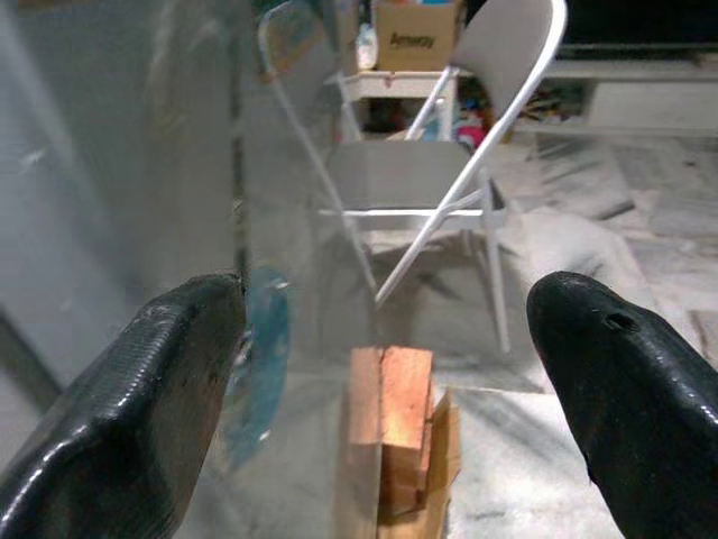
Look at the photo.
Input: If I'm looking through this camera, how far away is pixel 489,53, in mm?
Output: Roughly 884 millimeters
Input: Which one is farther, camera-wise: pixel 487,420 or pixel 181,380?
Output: Pixel 487,420
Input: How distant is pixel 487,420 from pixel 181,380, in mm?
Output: Roughly 977 millimeters
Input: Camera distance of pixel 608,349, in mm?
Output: Roughly 72 millimeters
